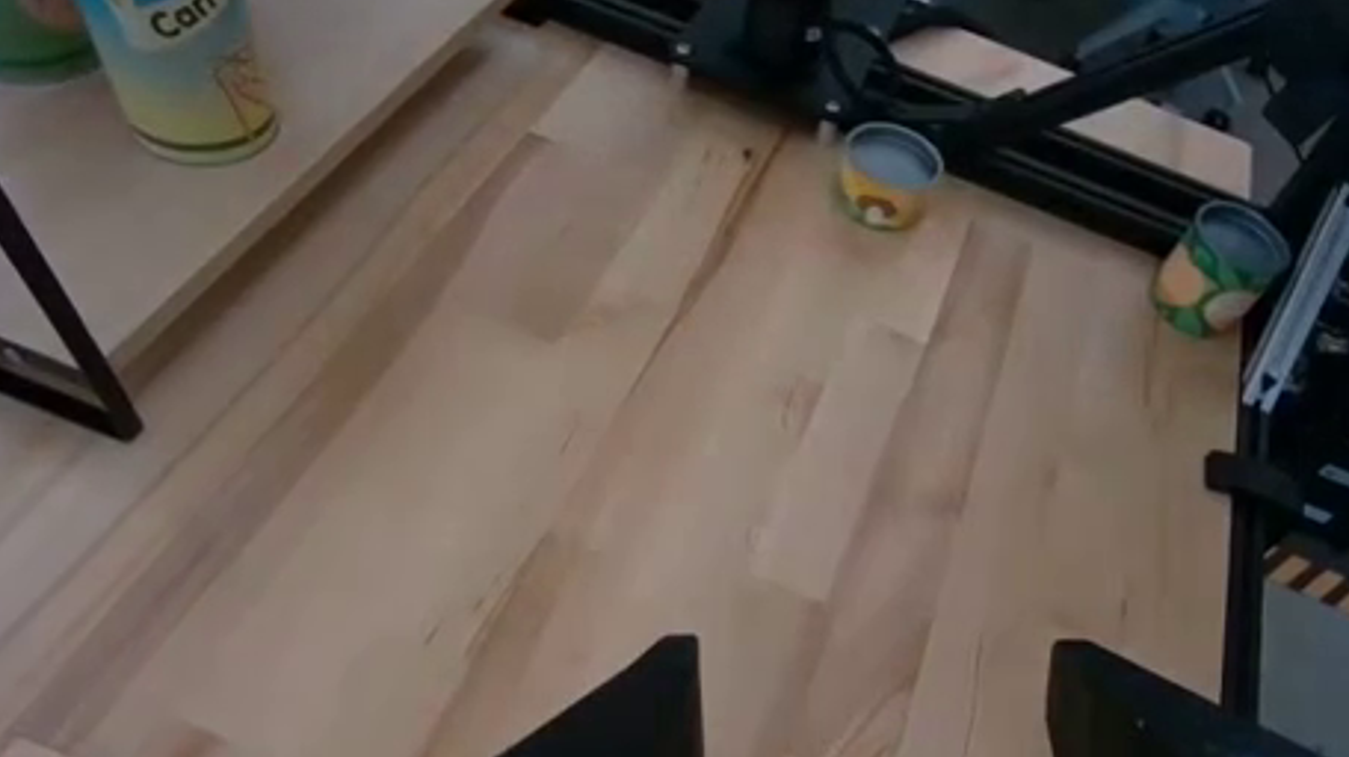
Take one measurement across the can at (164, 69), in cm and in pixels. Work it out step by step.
True span ≈ 6.1 cm
Edge pixels: (114, 83), (251, 45)
Apparent span = √((251 - 114)² + (83 - 45)²) = 142 px
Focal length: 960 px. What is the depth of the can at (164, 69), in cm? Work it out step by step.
Distance = focal length · true span / apparent span = 960 · 6.1 / 142 = 41.2 cm
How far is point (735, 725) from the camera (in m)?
0.420
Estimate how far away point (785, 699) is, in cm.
43.2
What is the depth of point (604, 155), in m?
0.601
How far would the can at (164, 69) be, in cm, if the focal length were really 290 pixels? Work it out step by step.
Distance = focal length · true span / apparent span = 290 · 6.1 / 142 = 12.5 cm
